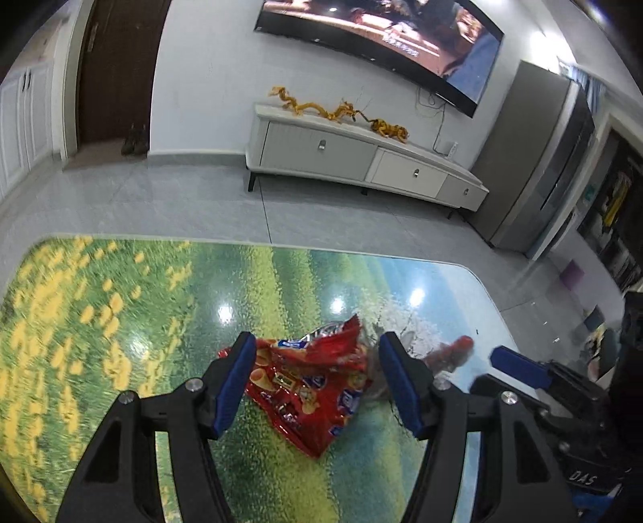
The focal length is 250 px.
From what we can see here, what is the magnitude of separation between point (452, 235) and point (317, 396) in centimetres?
174.0

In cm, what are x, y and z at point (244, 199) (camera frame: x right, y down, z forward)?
(-34.8, -33.8, 110.3)

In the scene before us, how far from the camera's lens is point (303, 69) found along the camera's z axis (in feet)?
3.20

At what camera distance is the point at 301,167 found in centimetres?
114.3

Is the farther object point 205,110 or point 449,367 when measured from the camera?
point 205,110

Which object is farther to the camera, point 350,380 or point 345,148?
point 345,148

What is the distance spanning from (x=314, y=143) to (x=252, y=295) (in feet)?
3.55

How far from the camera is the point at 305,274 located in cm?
21.3

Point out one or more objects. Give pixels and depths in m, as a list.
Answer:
- table [120, 290]: 0.146 m
- somewhat blurred snack bag [314, 386]: 0.123 m

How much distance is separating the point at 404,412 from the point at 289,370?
0.238 feet

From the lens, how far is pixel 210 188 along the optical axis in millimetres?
1096

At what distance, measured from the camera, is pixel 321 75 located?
1.02 meters

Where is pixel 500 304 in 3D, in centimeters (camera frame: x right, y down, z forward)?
(105.7, 19.5, 114.4)

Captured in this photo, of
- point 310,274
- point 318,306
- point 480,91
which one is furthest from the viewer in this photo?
point 480,91

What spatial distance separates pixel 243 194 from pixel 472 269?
1375 millimetres

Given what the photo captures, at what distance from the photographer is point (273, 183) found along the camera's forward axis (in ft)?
4.22

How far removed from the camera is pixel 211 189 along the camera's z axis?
43.02 inches

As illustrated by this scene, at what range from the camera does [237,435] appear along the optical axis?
0.11 meters
